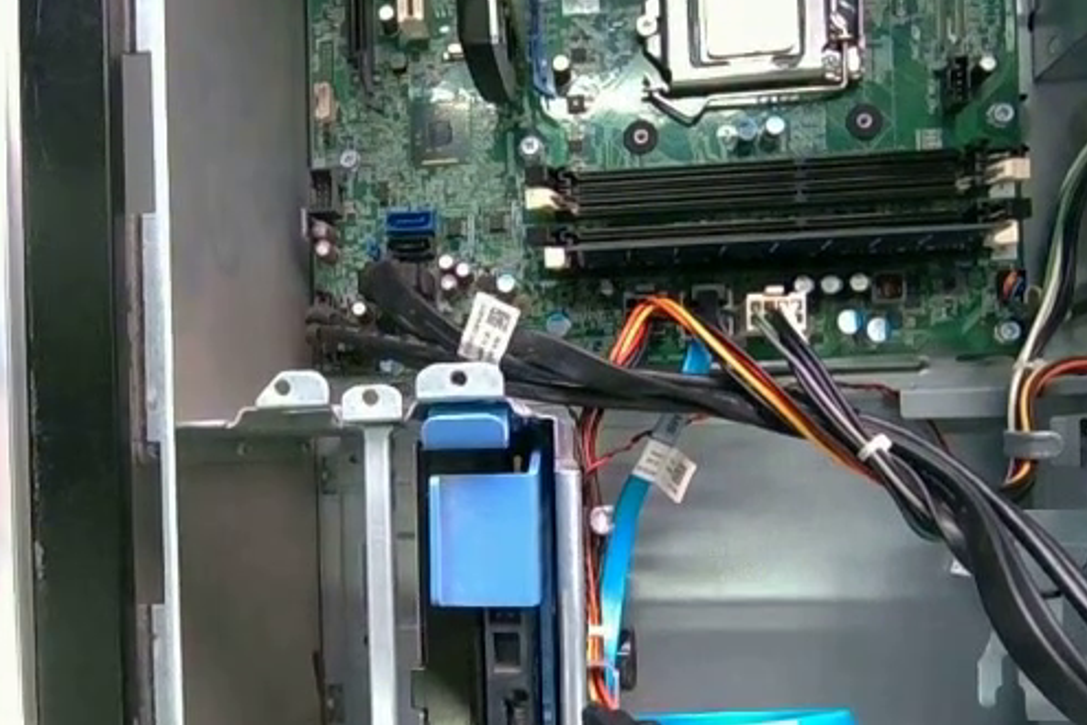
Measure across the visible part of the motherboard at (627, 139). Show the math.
True span: about 24.5 cm
Opposite edges: (312, 139), (1024, 139)
Span in pixels = 1024 - 312 = 712 px
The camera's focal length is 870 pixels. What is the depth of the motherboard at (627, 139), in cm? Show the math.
Depth = focal length * true span / span in pixels = 870 * 24.5 / 712 = 29.9 cm
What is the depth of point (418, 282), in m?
0.30
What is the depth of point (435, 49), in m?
0.31
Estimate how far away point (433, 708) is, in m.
0.18
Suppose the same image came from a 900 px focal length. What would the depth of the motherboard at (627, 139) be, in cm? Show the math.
Depth = focal length * true span / span in pixels = 900 * 24.5 / 712 = 31.0 cm
